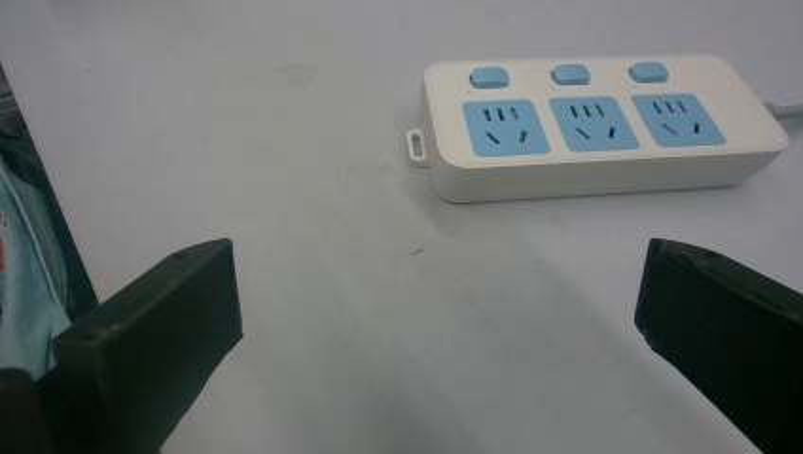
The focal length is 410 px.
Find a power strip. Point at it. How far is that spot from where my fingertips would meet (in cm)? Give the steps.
Where the fingertips would meet: at (433, 250), depth ≈ 11.2 cm
Power strip: at (584, 127), depth ≈ 18.8 cm
Forward = object depth − fingertip depth = 18.8 − 11.2 = 7.6 cm
Right of the fingertips ≈ 7.5 cm
Down from the fingertips ≈ -5.2 cm
Straight-line distance = √(forward² + right² + down²) = √(7.6² + 7.5² + (-5.2)²) = 11.9 cm
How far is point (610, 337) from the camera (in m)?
0.167
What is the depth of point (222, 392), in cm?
15.0
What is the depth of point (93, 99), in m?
0.228
